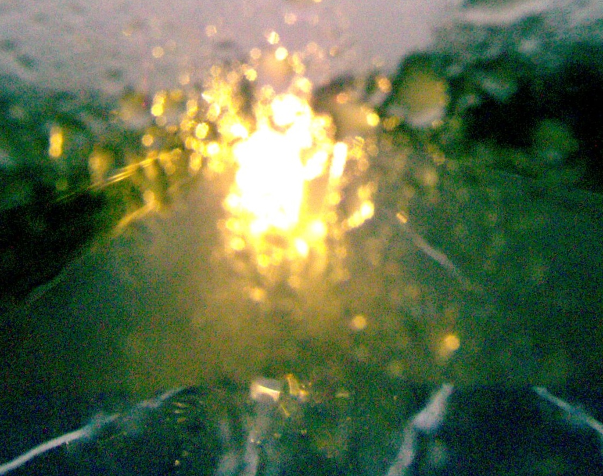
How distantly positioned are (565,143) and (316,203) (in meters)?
13.2

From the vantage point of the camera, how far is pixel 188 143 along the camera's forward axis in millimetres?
20519

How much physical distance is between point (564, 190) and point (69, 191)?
926cm

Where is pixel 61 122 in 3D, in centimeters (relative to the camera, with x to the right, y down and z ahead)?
(-329, -155, 693)

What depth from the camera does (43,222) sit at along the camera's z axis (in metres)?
6.81

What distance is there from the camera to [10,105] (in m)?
6.67

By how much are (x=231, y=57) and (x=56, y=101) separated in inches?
2746

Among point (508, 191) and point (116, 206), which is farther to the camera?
point (508, 191)

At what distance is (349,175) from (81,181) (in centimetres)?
746

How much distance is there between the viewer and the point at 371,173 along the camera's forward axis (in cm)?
1426

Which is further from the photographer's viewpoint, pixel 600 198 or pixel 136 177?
pixel 136 177

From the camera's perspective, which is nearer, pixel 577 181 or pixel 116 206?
pixel 116 206

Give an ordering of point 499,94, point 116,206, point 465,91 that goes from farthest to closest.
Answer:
point 465,91 > point 499,94 > point 116,206

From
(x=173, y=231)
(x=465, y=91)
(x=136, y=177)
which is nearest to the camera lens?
(x=173, y=231)

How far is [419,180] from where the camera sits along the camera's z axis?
12825mm

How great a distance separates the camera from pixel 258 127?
2206 cm

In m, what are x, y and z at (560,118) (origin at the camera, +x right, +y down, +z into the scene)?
(9.60, -4.47, 19.73)

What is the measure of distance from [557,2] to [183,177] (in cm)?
2244

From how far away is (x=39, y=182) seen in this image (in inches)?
283

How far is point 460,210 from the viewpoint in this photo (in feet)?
29.6

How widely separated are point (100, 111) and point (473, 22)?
28247mm

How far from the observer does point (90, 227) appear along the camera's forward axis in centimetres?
804

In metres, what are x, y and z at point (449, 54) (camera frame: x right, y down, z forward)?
(8.98, -10.98, 30.86)
